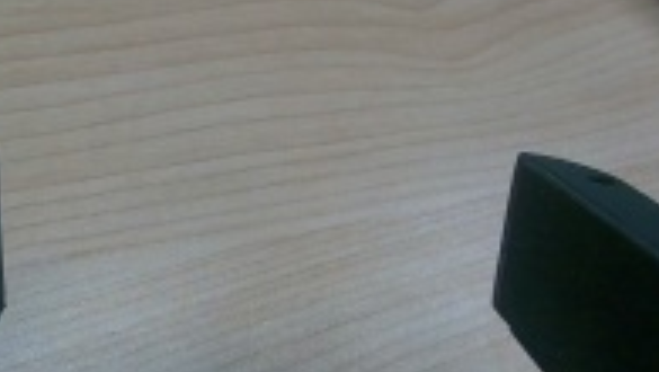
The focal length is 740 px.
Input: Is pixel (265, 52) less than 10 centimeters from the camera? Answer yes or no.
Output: No.
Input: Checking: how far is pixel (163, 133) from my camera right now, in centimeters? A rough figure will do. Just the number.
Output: 17
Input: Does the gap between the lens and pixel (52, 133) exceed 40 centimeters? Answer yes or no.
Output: No.
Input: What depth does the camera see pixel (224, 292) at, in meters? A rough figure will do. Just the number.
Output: 0.15
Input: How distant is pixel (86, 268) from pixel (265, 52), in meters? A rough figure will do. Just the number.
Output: 0.09
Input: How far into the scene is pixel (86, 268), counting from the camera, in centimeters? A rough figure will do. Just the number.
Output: 14
